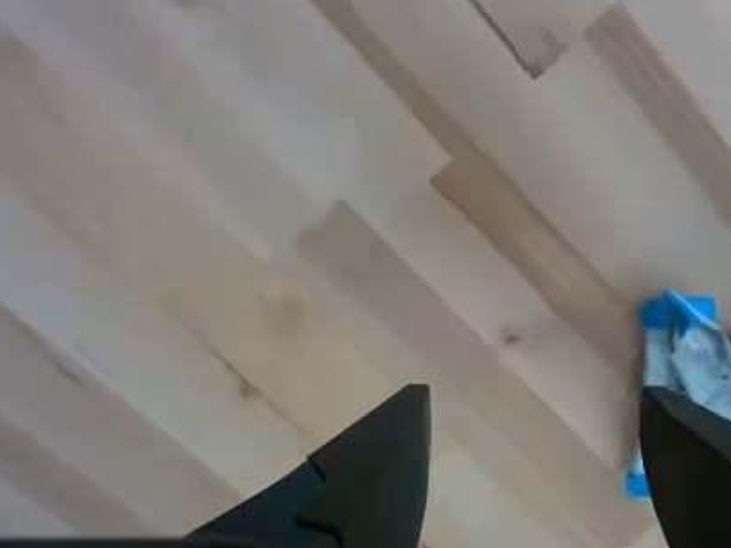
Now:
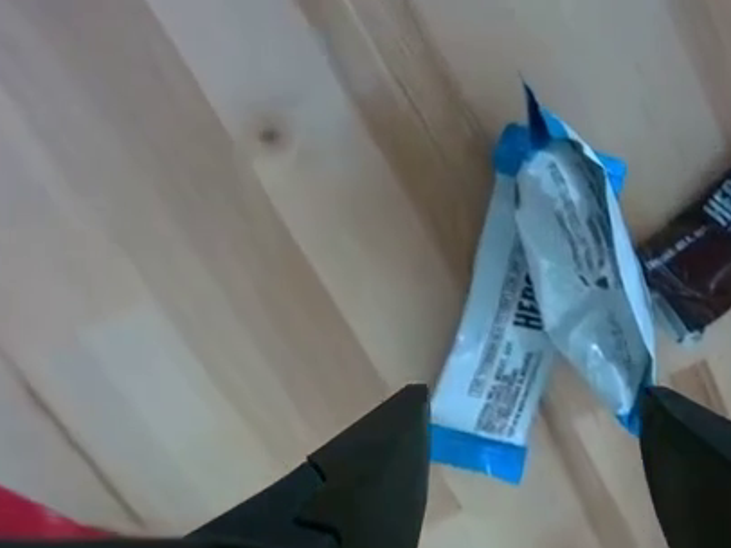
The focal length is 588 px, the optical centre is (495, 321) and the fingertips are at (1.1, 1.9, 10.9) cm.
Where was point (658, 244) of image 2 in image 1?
out of view
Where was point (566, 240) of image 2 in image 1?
[701, 362]
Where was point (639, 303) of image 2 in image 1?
out of view
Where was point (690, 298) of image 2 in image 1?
out of view
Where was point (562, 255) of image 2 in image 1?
[701, 369]
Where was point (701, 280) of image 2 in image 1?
out of view
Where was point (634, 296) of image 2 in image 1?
out of view
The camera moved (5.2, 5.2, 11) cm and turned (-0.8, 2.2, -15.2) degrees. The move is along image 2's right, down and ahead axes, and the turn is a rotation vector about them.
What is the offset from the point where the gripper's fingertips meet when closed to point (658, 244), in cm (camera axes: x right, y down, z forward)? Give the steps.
In image 1: out of view, so can't triangulate
Depth by eye ≈ 15.2 cm
Right of the camera = (x - centre x) × depth / focal length = (658 - 495) × 15.2 / 588 = 4.2 cm
Down from the camera = (y - centre y) × depth / focal length = (244 - 321) × 15.2 / 588 = -2.0 cm
Offset = (right, down, depth) - fingertips = (4.2, -2.0, 15.2) - (1.1, 1.9, 10.9) = (3.1, -3.9, 4.3) cm
Would the fingertips close on that exact spot? no
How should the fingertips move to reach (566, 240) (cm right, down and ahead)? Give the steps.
In image 1: (701, 362)
Lens distortion: small
With the camera's turn undone = (701, 362) rotated by (0.8, -2.2, 15.2) degrees = (659, 402)
Parallax in y = 402 - 240 = 162 px
Pixels from centre = 402 - 321 = 81 px
Depth = (focal length × move down - pixels from centre × move ahead) / parallax = (588 × 5.2 - 81 × 11) / 162 = (3057.6 - 891) / 162 = 2166.6 / 162 = 13.4 cm
Right of the camera = (x - centre x) × depth / focal length = (566 - 495) × 13.4 / 588 = 1.6 cm
Down from the camera = (y - centre y) × depth / focal length = (240 - 321) × 13.4 / 588 = -1.8 cm
Offset = (right, down, depth) - fingertips = (1.6, -1.8, 13.4) - (1.1, 1.9, 10.9) = (0.5, -3.7, 2.5) cm
Would the fingertips close on that exact spot? no
